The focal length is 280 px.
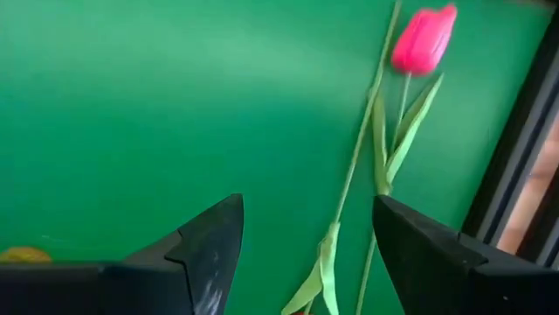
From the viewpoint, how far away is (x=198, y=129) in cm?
24.5

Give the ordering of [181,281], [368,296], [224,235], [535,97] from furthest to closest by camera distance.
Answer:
[368,296]
[535,97]
[224,235]
[181,281]

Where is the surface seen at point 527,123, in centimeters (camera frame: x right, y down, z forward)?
(18.9, -2.8, 21.7)

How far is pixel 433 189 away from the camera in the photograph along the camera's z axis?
0.794ft

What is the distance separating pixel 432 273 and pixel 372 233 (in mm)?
193

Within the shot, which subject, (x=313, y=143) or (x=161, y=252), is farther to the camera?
(x=313, y=143)

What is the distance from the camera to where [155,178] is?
10.15 inches

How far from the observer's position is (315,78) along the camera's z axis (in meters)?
0.230

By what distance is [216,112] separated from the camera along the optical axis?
0.241 meters

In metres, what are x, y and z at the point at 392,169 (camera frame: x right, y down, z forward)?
(0.092, 0.008, 0.237)

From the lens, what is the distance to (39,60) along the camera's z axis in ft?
0.793

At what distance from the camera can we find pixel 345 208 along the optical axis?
9.90 inches

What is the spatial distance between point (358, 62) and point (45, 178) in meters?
0.302

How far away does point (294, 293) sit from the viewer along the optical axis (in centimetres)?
27.4

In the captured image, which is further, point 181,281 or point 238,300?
point 238,300

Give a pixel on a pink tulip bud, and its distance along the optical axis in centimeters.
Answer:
(425,38), 19.8 centimeters

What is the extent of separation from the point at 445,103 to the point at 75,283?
0.254 m

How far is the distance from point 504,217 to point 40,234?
1.398 feet
